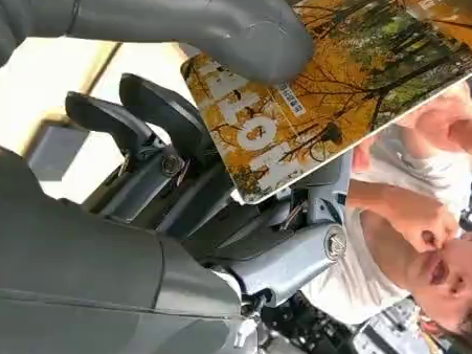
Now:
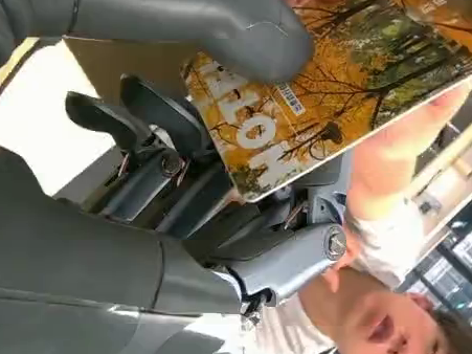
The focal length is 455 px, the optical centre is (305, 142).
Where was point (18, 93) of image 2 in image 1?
[106, 83]
